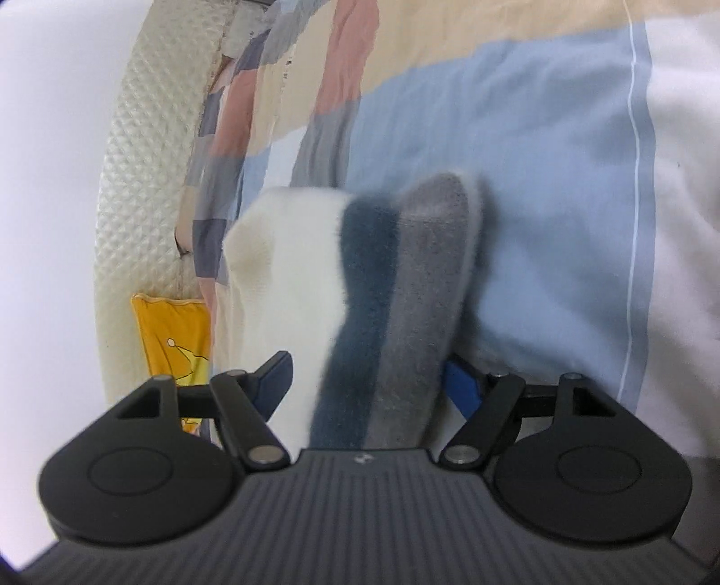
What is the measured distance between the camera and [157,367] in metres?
1.039

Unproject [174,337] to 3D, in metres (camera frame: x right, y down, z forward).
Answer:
(-0.662, 0.206, 1.018)

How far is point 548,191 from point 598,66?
61mm

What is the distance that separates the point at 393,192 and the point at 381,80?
0.383 ft

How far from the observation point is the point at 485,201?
14.2cm

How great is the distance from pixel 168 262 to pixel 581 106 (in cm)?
127.2

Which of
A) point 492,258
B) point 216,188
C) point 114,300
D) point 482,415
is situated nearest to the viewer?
point 482,415

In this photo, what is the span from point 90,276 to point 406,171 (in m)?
1.383

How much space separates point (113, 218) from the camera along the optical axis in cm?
95.9

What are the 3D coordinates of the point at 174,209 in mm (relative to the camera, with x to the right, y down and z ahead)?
(-684, -248, 1047)

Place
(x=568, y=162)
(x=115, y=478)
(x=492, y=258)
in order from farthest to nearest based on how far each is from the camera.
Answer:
(x=492, y=258) → (x=568, y=162) → (x=115, y=478)

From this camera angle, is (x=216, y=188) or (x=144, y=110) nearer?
(x=216, y=188)

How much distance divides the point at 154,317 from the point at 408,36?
1159mm

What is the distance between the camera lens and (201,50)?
91.3 cm

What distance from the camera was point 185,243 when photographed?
102.8 centimetres

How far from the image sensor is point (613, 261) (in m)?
0.092

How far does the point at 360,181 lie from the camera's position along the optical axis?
26.7 cm

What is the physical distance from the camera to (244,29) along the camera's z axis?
37.29 inches

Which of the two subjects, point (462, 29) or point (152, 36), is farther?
point (152, 36)

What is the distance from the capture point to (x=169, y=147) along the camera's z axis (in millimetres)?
982

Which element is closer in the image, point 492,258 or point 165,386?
point 165,386

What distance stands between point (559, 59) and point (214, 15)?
53.62 inches

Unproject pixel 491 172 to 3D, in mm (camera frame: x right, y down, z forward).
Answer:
(59, -50, 145)
